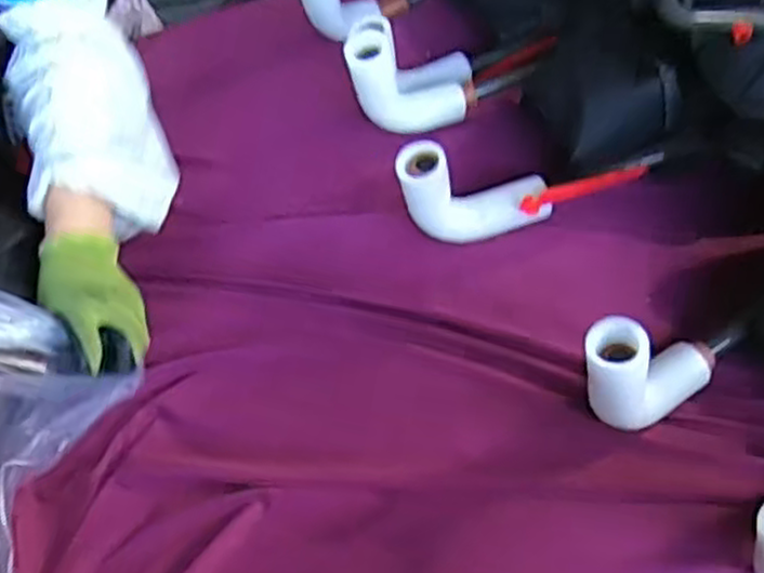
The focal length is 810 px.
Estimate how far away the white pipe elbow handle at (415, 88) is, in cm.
95.2
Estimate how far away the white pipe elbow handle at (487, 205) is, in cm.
87.0
